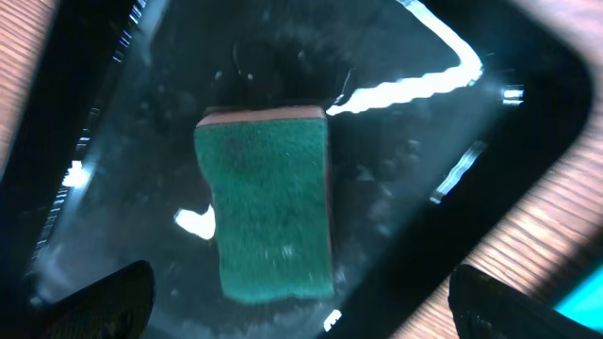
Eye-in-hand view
how much do we translate the arm in the plane at right angles to the fingers to target the green sponge at 260,149
Use cm.
=> 1.7 cm to the left, 2.4 cm up
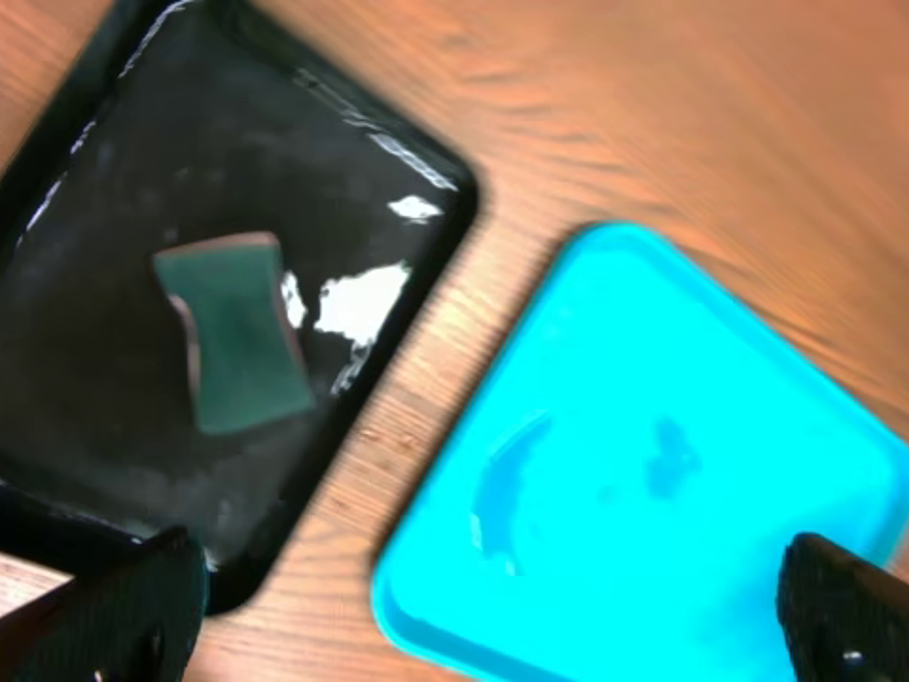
how much do we translate the arm in the plane at right angles to the fingers to target the black rectangular tray at 207,139
Use cm.
=> 14.5 cm to the left, 2.8 cm up
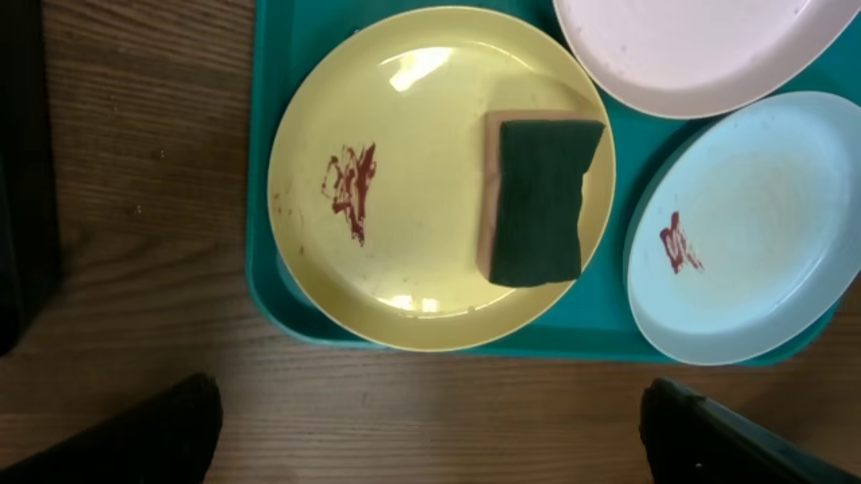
how much do we translate the arm in the plane at right angles to the fingers to target the plate at 444,65
Use cm.
=> 0.7 cm to the right, 5.6 cm up
